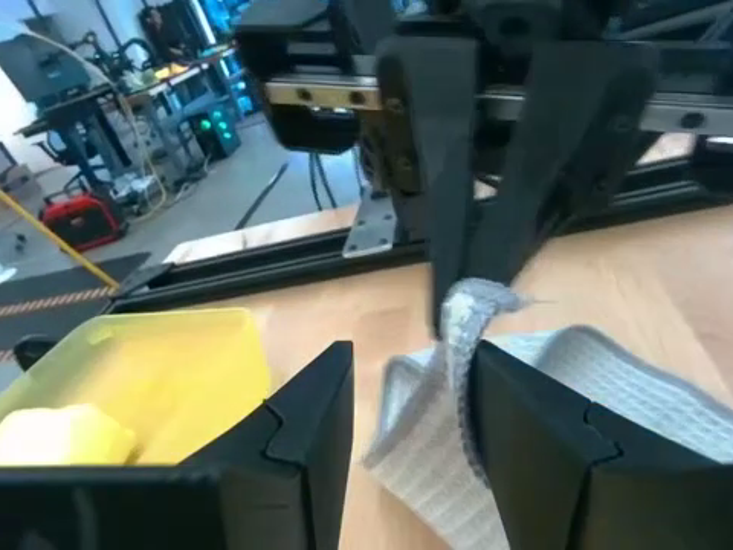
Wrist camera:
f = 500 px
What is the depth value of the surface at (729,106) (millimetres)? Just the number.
130

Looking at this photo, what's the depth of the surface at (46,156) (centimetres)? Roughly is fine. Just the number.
391

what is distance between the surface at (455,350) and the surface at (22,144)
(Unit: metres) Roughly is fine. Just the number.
4.71

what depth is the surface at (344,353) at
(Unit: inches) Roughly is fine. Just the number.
4

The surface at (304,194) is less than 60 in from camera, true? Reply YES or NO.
NO

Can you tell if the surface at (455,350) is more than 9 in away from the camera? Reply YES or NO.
NO

